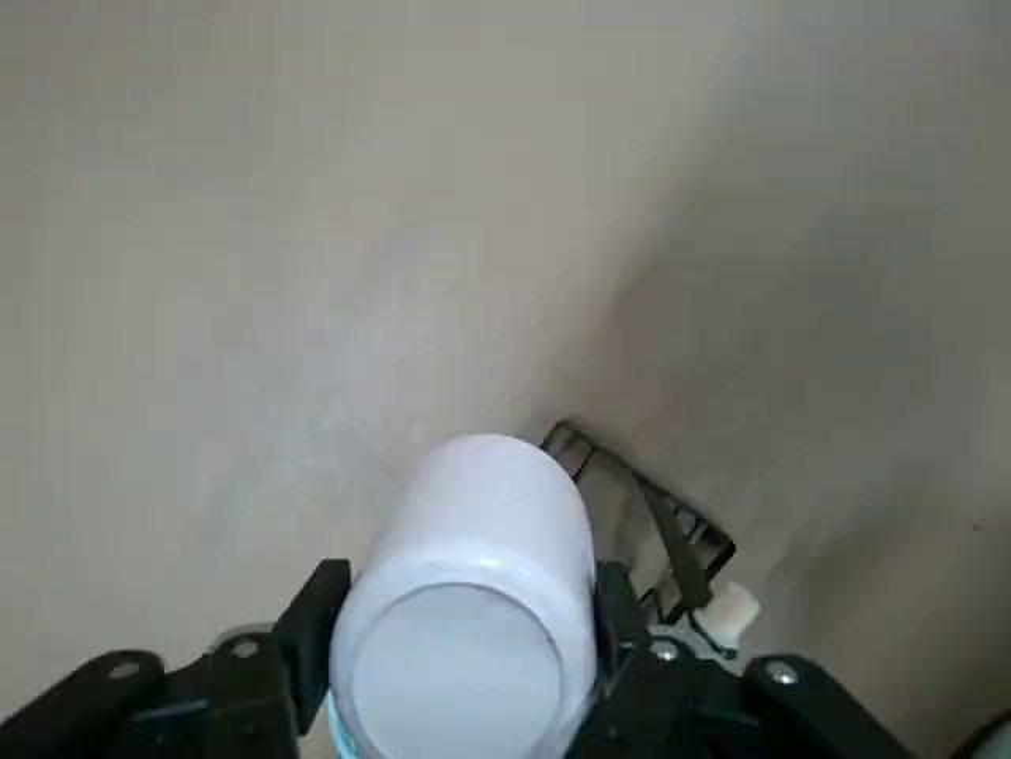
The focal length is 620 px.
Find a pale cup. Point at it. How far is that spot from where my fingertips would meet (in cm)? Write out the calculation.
Where the fingertips would meet: at (475, 587), depth: about 15.6 cm
Pale cup: at (465, 609), depth: about 12.4 cm
Forward = object depth - fingertip depth = 12.4 - 15.6 = -3.2 cm
Right of the fingertips: about 0.0 cm
Down from the fingertips: about -0.6 cm
Total distance = sqrt(forward^2 + right^2 + down^2) = sqrt((-3.2)^2 + 0.0^2 + (-0.6)^2) = 3.3 cm
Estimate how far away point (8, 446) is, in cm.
40.2
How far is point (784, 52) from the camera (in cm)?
34.6
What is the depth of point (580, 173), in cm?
36.1
